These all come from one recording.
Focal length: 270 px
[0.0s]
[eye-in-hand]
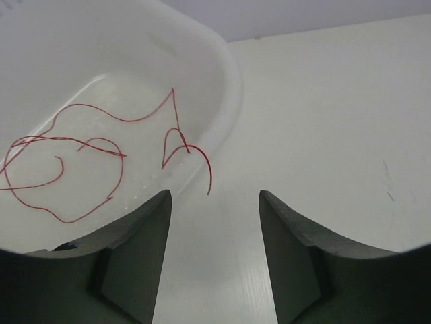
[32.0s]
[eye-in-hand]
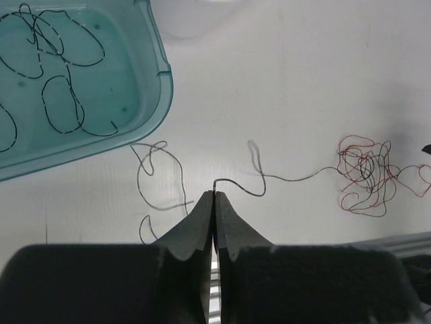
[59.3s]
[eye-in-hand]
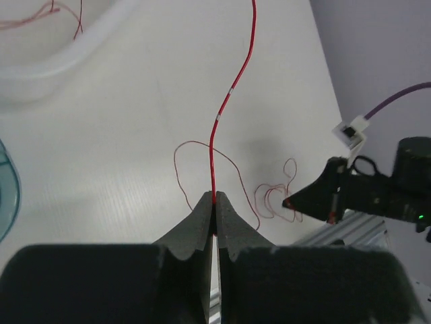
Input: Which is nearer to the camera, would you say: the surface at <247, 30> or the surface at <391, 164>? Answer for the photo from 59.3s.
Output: surface at <247, 30>
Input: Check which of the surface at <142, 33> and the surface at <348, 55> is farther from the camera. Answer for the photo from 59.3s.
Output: surface at <348, 55>
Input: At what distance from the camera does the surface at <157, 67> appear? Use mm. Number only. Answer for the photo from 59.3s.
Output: 475
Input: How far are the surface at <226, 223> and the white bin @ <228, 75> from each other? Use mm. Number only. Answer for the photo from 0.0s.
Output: 183
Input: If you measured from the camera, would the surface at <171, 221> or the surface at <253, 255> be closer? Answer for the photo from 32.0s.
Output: surface at <253, 255>
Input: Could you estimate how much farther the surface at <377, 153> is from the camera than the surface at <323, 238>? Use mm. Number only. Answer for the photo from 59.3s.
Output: 109
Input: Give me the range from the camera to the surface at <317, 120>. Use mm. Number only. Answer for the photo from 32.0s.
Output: 503
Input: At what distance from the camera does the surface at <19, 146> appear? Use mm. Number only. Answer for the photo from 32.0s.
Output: 357
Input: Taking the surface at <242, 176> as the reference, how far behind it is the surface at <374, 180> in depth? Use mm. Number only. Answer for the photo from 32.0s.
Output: 88
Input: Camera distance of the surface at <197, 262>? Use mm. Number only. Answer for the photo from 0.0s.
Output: 320
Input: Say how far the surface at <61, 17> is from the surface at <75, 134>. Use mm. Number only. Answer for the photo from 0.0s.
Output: 146
